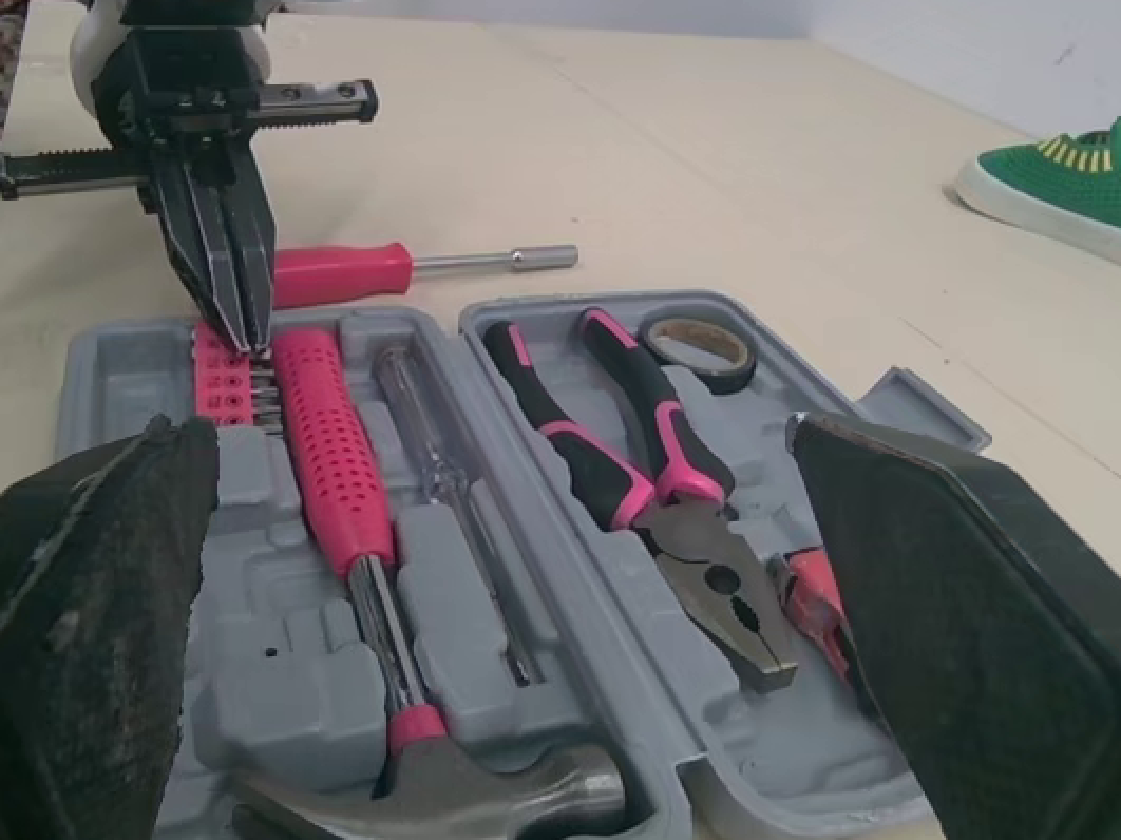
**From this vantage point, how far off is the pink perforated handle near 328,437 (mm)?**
It's roughly 235mm from the lens.

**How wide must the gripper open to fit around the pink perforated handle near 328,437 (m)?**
Roughly 0.022m.

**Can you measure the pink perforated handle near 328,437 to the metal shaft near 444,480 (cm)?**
Roughly 3.5cm.

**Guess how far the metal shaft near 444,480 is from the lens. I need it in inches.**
I'd estimate 9.4in.

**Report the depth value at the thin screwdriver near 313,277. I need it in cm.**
It's 31.9cm away.

